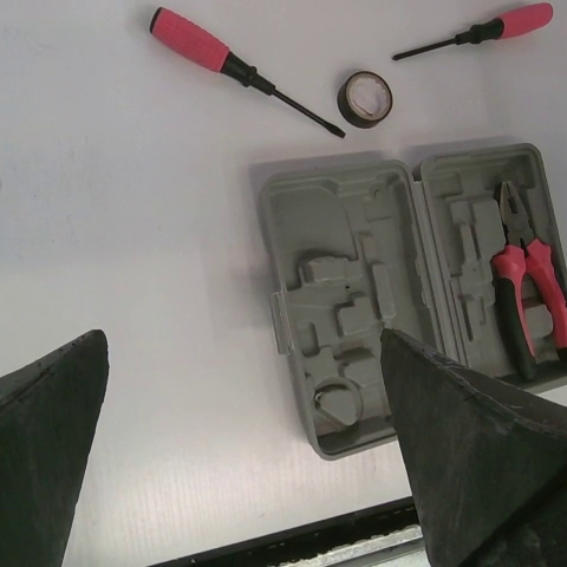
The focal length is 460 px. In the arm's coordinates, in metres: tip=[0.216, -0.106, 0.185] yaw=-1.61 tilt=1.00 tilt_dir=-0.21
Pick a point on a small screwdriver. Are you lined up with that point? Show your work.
Small screwdriver: pixel (174, 30)
Spot straight below the gripper: (183, 336)
Gap right in the image ≈ -0.011 m
Gap up in the image ≈ 0.208 m
Image right, in the arm's axes = (cos(yaw), sin(yaw)) = (cos(-1.61), sin(-1.61)) = (-0.039, -0.999)
Image up, in the arm's axes = (-sin(yaw), cos(yaw)) = (0.999, -0.039)
Move = gap right · image right + gap up · image up = -0.011 · (-0.039, -0.999) + 0.208 · (0.999, -0.039) = (0.208, 0.003) m
Target = tip + move = (0.216, -0.106) + (0.208, 0.003) = (0.424, -0.103) m
Distance to move = √(0.208² + 0.003²) = 0.208 m
Lined up (within 0.02 m)? 0.208 ≥ 0.02, so no
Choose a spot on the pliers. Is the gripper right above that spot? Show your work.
Pliers: pixel (526, 254)
Spot straight below the gripper: (183, 336)
Gap right in the image ≈ 0.275 m
Gap up in the image ≈ 0.064 m
Image right, in the arm's axes = (cos(yaw), sin(yaw)) = (cos(-1.61), sin(-1.61)) = (-0.039, -0.999)
Image up, in the arm's axes = (-sin(yaw), cos(yaw)) = (0.999, -0.039)
Move = gap right · image right + gap up · image up = 0.275 · (-0.039, -0.999) + 0.064 · (0.999, -0.039) = (0.053, -0.277) m
Target = tip + move = (0.216, -0.106) + (0.053, -0.277) = (0.269, -0.383) m
Distance to move = √(0.053² + (-0.277)²) = 0.282 m
Lined up (within 0.02 m)? 0.282 ≥ 0.02, so no
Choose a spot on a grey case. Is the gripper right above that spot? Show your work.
Grey case: pixel (377, 248)
Spot straight below the gripper: (183, 336)
Gap right in the image ≈ 0.147 m
Gap up in the image ≈ 0.066 m
Image right, in the arm's axes = (cos(yaw), sin(yaw)) = (cos(-1.61), sin(-1.61)) = (-0.039, -0.999)
Image up, in the arm's axes = (-sin(yaw), cos(yaw)) = (0.999, -0.039)
Move = gap right · image right + gap up · image up = 0.147 · (-0.039, -0.999) + 0.066 · (0.999, -0.039) = (0.060, -0.149) m
Target = tip + move = (0.216, -0.106) + (0.060, -0.149) = (0.276, -0.255) m
Distance to move = √(0.060² + (-0.149)²) = 0.161 m
Lined up (within 0.02 m)? 0.161 ≥ 0.02, so no
